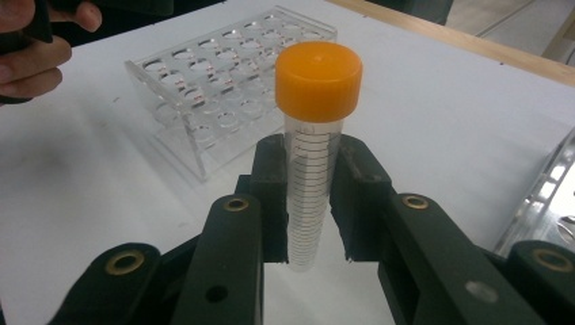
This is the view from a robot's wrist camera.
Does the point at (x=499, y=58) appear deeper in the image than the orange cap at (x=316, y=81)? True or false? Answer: True
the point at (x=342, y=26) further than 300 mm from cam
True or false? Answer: True
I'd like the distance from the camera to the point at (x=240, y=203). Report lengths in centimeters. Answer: It's about 7.1 cm away.
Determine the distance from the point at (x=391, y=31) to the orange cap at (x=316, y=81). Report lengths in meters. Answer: Looks like 0.413 m.
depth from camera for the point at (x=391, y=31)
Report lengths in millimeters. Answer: The point at (x=391, y=31) sits about 411 mm away.
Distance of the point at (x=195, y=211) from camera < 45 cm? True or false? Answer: True
